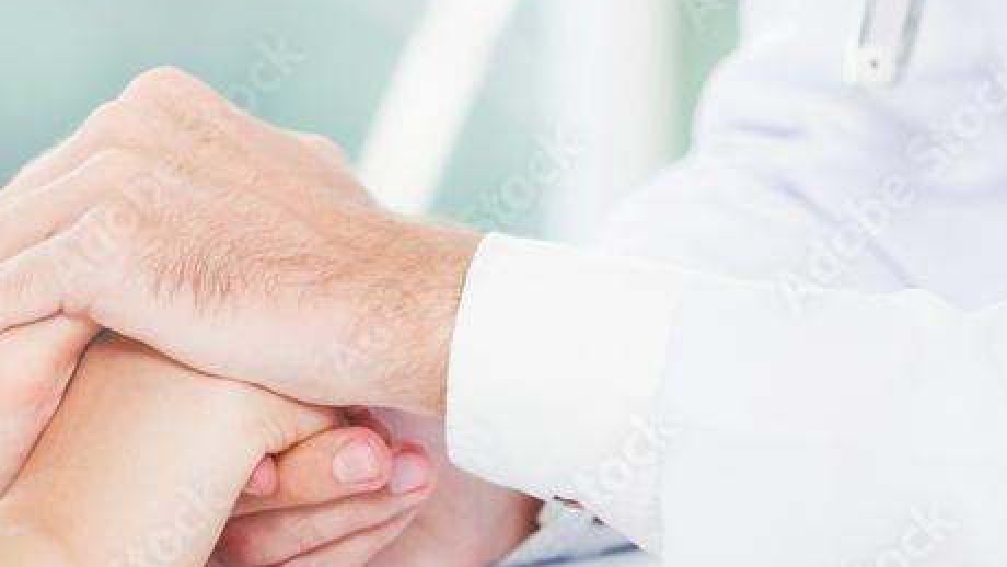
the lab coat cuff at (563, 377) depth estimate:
0.791 m
